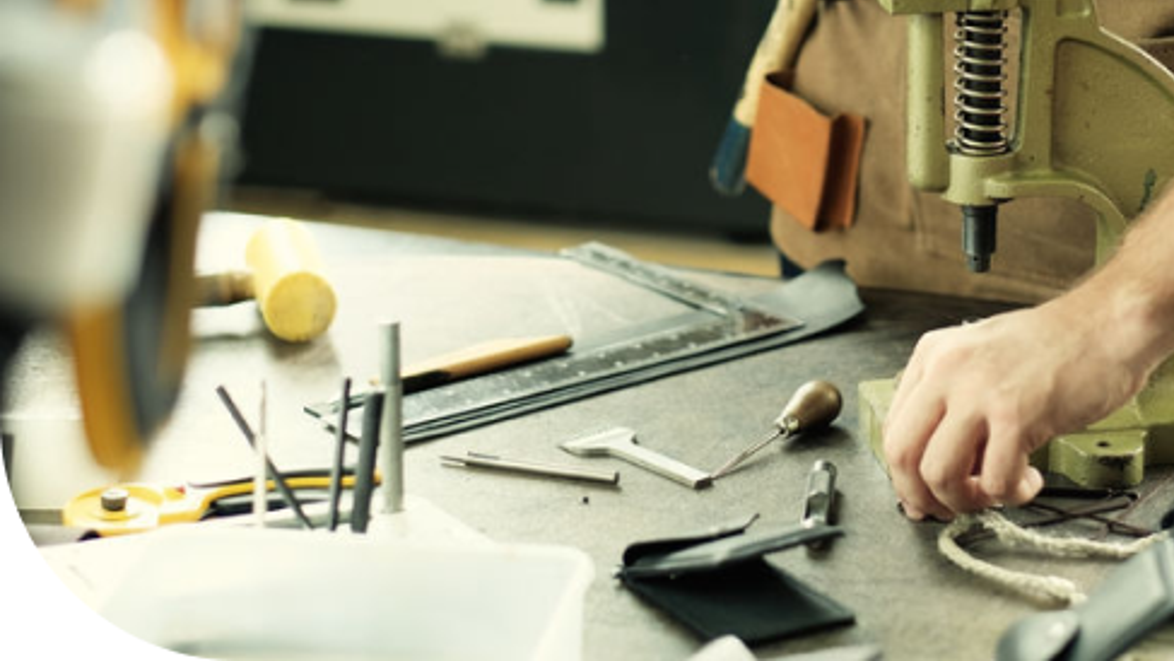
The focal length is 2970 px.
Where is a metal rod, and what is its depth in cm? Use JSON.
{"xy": [391, 418], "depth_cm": 136.3}
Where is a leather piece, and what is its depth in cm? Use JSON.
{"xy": [731, 585], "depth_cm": 137.6}
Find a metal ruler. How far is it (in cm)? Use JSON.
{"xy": [630, 346], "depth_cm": 168.0}
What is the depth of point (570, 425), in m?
1.575
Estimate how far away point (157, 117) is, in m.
0.937
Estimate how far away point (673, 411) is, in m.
1.594
